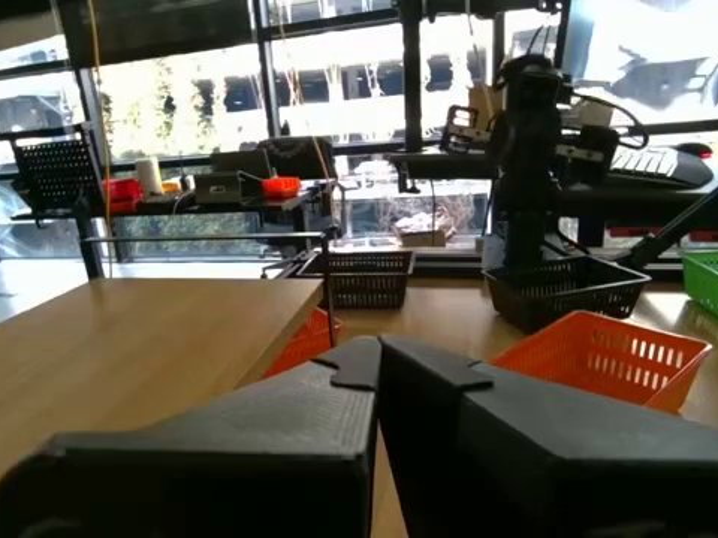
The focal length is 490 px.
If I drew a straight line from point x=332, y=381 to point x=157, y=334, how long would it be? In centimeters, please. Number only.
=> 23.5
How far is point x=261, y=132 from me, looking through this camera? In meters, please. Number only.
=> 3.531
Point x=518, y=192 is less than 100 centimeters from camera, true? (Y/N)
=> Y
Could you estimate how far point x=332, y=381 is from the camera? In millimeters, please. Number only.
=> 71
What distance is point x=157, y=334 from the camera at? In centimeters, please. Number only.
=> 27.5
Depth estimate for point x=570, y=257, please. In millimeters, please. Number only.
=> 691
